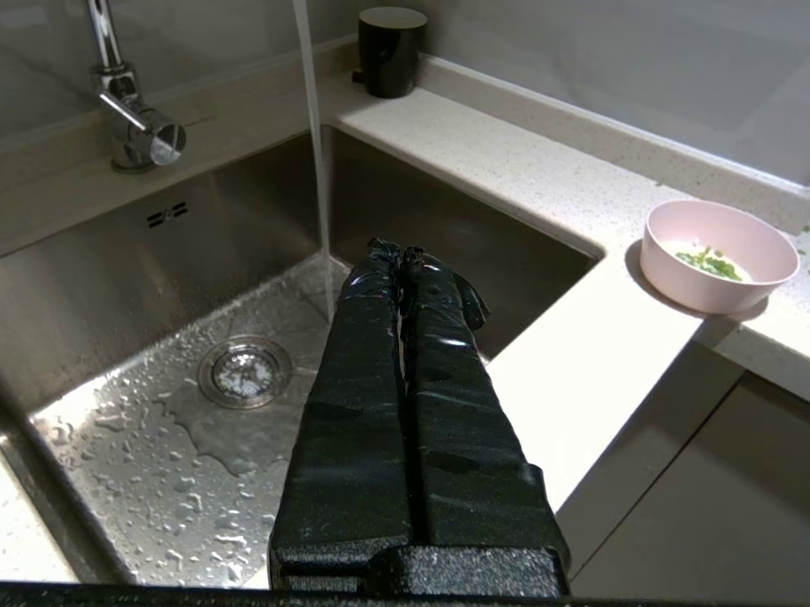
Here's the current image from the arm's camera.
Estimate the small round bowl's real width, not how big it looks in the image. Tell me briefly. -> Something like 12.0 cm.
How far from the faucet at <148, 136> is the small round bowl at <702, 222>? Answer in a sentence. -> The distance is about 53.4 cm.
